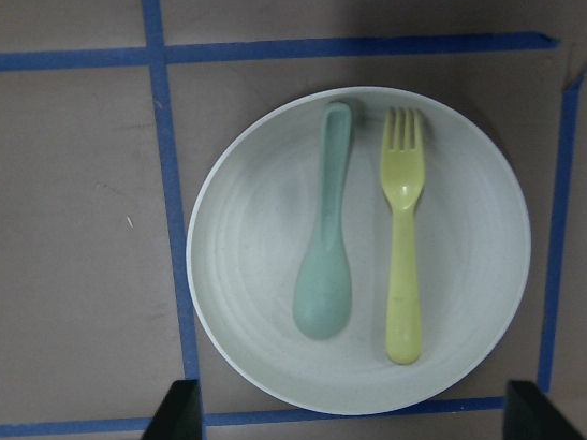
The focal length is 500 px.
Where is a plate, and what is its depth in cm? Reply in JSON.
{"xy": [255, 204], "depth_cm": 30.4}
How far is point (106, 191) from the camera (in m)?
0.297
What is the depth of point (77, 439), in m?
0.345
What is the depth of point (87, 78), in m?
0.278
